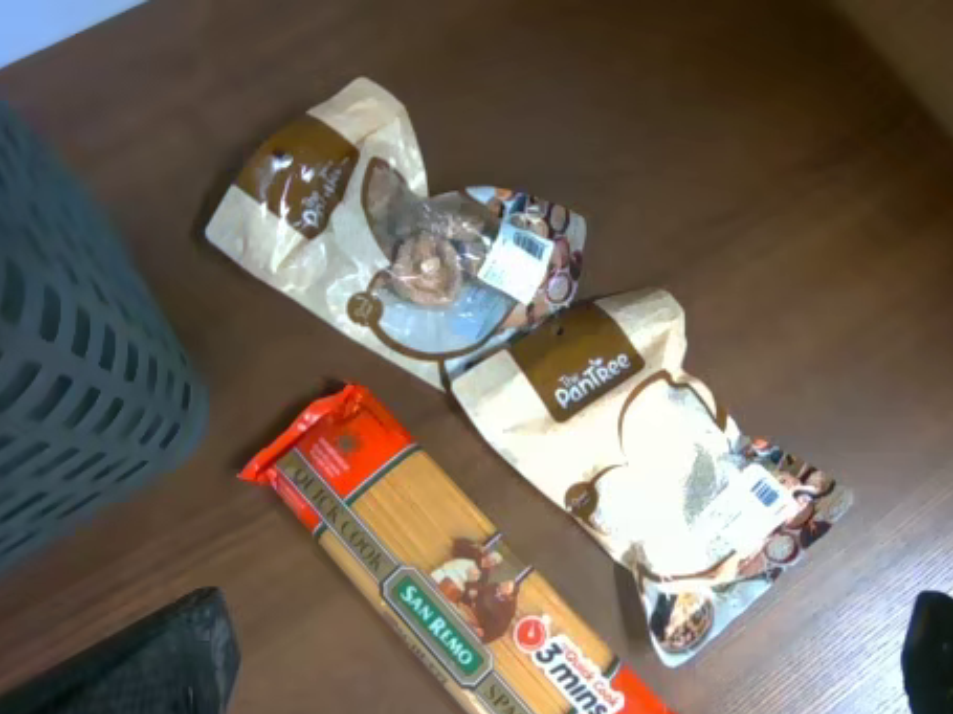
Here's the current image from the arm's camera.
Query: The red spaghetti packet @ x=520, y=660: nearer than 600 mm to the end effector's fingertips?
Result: Yep
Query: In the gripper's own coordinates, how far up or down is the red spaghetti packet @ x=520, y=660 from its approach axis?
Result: Down: 241 mm
